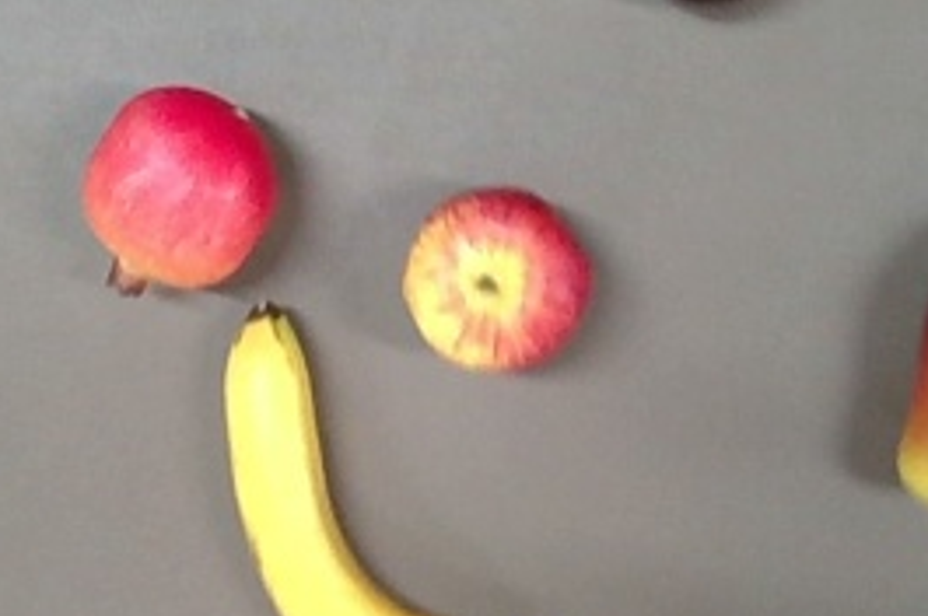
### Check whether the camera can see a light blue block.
No.

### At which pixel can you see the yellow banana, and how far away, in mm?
(323,544), 572 millimeters

